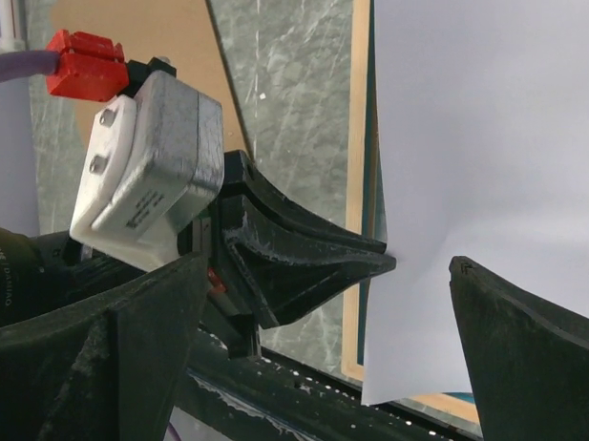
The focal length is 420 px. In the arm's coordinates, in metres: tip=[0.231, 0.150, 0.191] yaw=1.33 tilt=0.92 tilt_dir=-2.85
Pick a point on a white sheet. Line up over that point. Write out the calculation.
White sheet: at (558, 87)
Going straight down, the gripper lands at: (476, 212)
Offset right in the picture ≈ 0.050 m
Offset up in the picture ≈ 0.083 m
Picture right, in the arm's axes = (cos(yaw), sin(yaw)) = (cos(1.33), sin(1.33)) = (0.238, 0.971)
Picture up, in the arm's axes = (-sin(yaw), cos(yaw)) = (-0.971, 0.238)
Move = offset right × picture right + offset up × picture up = 0.050 × (0.238, 0.971) + 0.083 × (-0.971, 0.238) = (-0.069, 0.068) m
Target = tip + move = (0.231, 0.150) + (-0.069, 0.068) = (0.162, 0.218) m
Length of the move = √((-0.069)² + 0.068²) = 0.097 m
Already lined up (within 0.02 m)? 0.097 ≥ 0.02, so no
